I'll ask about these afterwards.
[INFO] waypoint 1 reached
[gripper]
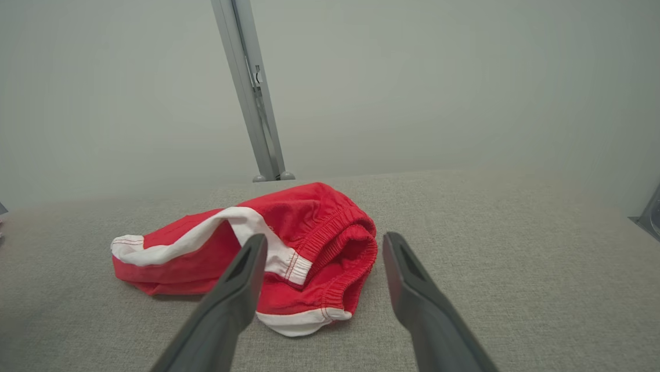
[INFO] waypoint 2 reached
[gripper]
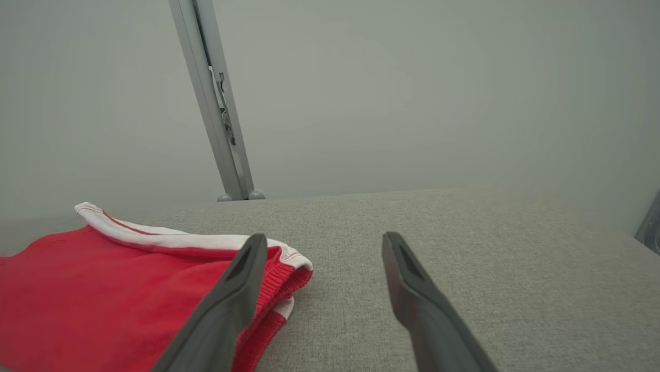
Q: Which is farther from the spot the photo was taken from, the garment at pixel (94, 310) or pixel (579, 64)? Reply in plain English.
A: When the garment at pixel (94, 310) and pixel (579, 64) are compared by camera distance, the farther is pixel (579, 64).
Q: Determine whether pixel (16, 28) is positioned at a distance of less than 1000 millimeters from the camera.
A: yes
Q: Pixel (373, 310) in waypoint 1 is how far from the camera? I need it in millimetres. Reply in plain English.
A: Looking through the camera, pixel (373, 310) in waypoint 1 is about 231 millimeters away.
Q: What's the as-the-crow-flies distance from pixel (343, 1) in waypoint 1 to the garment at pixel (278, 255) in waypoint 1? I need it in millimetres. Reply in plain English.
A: The 3D distance between pixel (343, 1) in waypoint 1 and the garment at pixel (278, 255) in waypoint 1 comes to 544 millimeters.
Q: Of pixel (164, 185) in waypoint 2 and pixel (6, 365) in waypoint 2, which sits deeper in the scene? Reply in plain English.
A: Ranking pixel (164, 185) in waypoint 2 and pixel (6, 365) in waypoint 2 by depth, the farther comes out as pixel (164, 185) in waypoint 2.
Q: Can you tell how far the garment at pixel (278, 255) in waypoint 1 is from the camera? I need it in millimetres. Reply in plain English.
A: From the lens, the garment at pixel (278, 255) in waypoint 1 is about 222 millimeters away.
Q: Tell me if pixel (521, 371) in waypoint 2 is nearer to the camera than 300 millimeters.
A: yes
